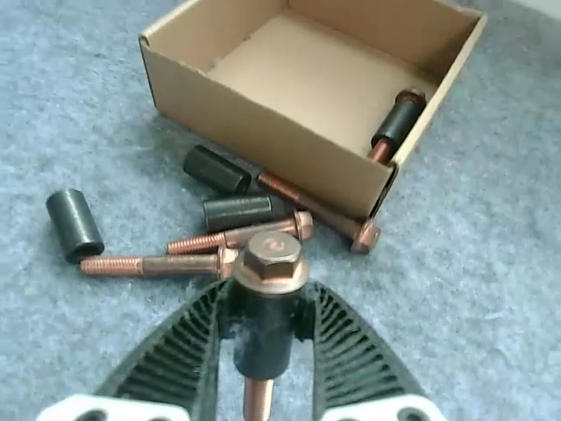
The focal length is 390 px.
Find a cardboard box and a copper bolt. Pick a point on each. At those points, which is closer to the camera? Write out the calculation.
Cardboard box: at (291, 82), depth ≈ 27.3 cm
Copper bolt: at (299, 225), depth ≈ 19.8 cm
Compare the depths: 19.8 < 27.3
Answer: copper bolt
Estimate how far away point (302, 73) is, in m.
0.28
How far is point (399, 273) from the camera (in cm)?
20.6
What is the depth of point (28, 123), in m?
0.23
